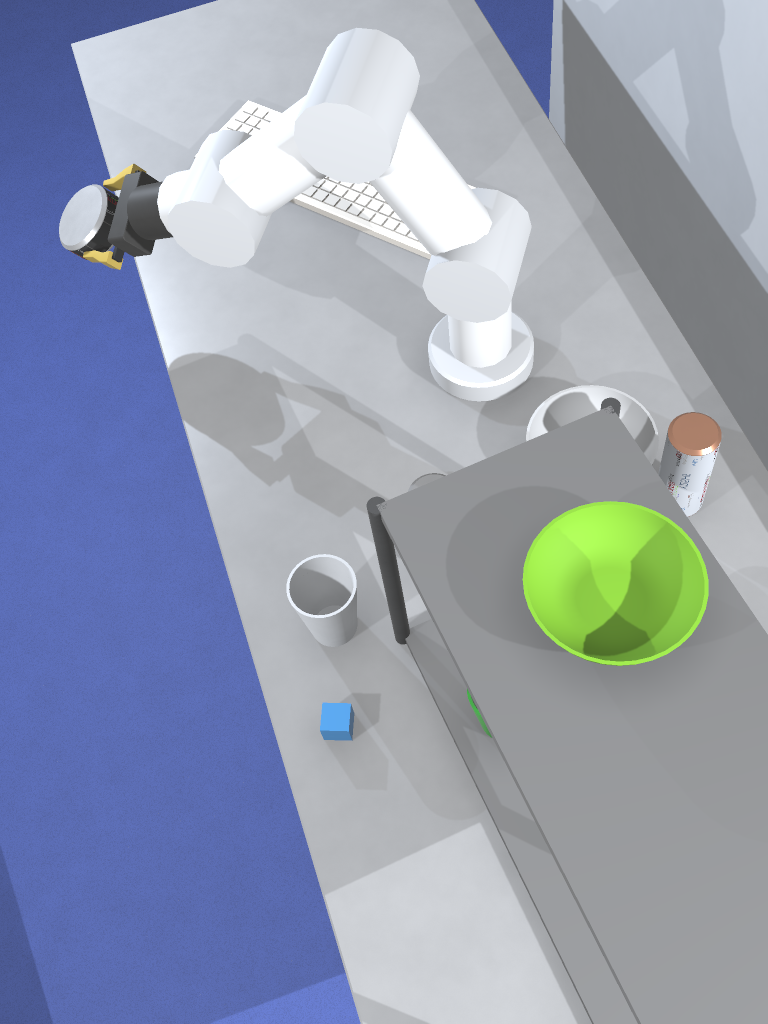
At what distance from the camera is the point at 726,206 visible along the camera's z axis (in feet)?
5.28

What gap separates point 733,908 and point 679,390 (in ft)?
2.29

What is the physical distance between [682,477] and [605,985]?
1.629ft

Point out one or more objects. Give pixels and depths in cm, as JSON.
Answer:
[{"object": "can", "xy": [88, 220], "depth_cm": 130.4}, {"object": "cup", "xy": [325, 595], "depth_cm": 119.0}]

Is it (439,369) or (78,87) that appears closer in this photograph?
(439,369)

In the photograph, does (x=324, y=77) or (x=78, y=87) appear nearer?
(x=324, y=77)

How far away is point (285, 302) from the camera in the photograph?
1435mm

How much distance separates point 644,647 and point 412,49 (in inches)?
45.16

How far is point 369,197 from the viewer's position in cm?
149.1

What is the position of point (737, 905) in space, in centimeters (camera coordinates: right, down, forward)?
(24.1, 26.8, 75.9)

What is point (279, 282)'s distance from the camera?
4.769 feet

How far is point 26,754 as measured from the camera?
2.04 meters

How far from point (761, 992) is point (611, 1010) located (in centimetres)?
27.5

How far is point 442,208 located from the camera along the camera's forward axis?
3.657 feet

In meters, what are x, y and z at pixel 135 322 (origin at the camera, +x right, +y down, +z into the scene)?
(-0.567, -0.432, 2.540)

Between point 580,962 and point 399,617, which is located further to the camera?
point 399,617

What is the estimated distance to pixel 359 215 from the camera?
4.844 feet

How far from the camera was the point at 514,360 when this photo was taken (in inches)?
51.58
